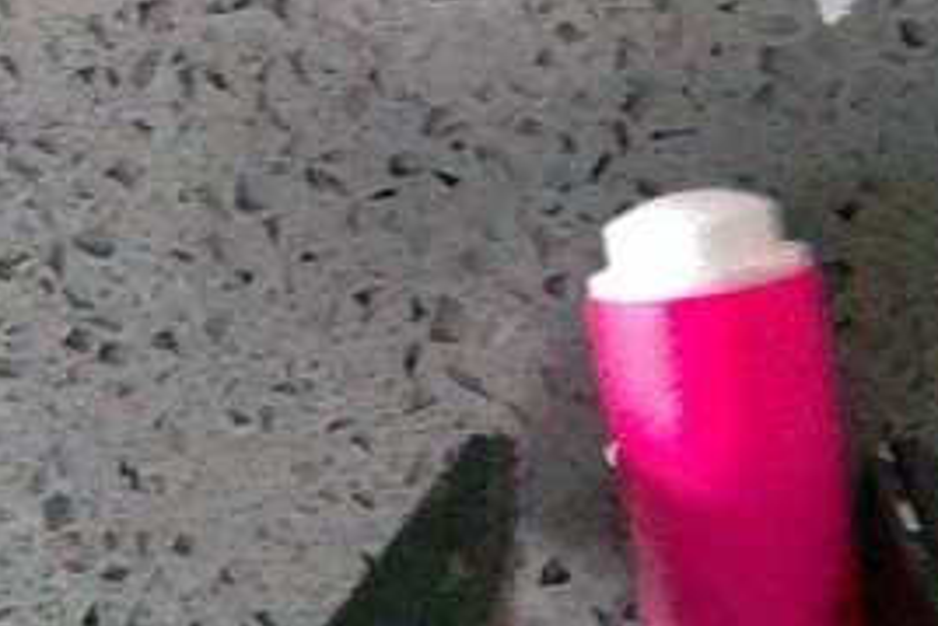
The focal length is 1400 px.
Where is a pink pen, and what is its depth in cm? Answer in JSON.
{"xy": [708, 330], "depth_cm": 8.6}
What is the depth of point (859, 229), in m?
0.100
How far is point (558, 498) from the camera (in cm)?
10.3
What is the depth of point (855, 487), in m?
0.101
